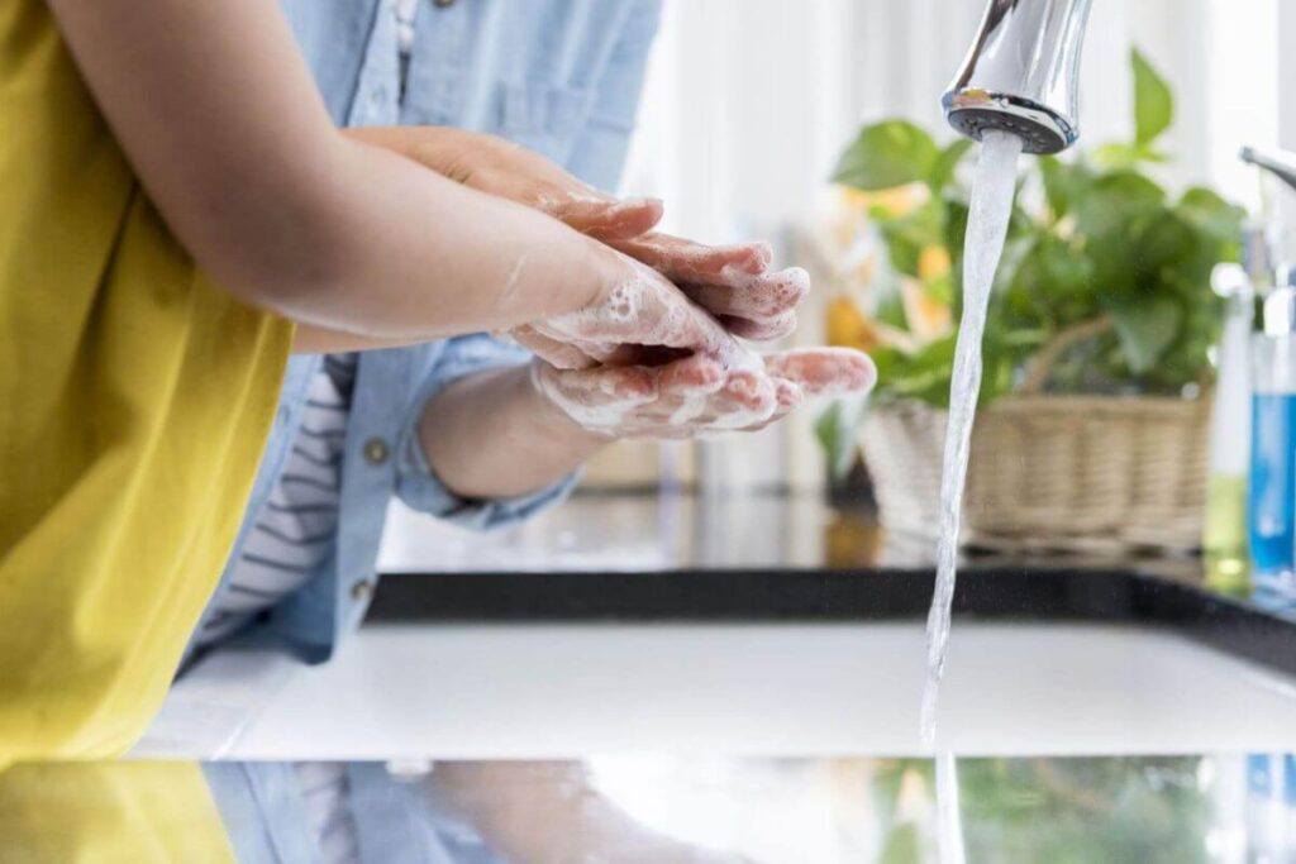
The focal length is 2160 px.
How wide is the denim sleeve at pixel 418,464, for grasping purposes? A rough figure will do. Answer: 0.1 m
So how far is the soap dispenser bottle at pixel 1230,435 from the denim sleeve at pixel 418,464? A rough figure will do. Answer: 0.5 m
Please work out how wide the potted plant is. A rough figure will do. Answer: 0.3 m
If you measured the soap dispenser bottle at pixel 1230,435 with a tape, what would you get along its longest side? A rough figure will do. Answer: 0.2 m
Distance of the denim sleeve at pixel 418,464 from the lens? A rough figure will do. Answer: 1.2 m
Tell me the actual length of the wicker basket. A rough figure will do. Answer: 0.2 m
